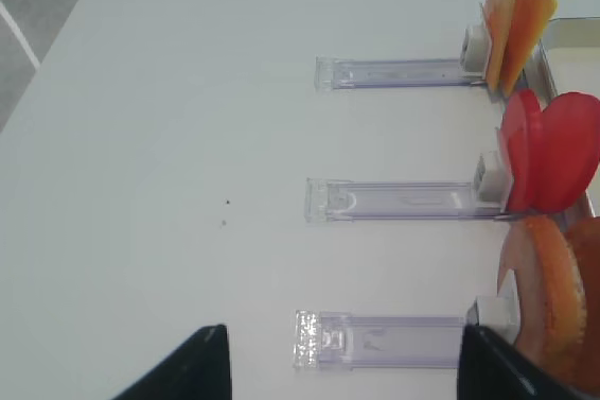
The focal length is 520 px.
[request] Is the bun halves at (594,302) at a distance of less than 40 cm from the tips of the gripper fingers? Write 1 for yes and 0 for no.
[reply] 1
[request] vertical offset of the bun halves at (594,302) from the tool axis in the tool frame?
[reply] down: 6.9 cm
